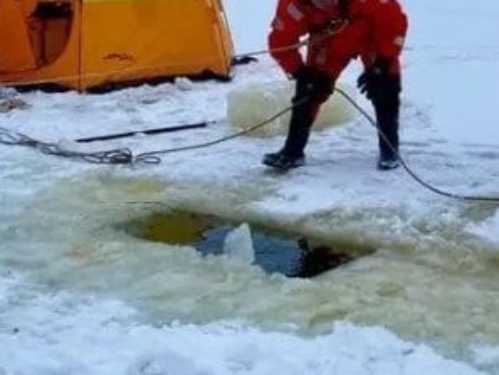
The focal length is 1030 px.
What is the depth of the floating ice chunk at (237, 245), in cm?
449.6
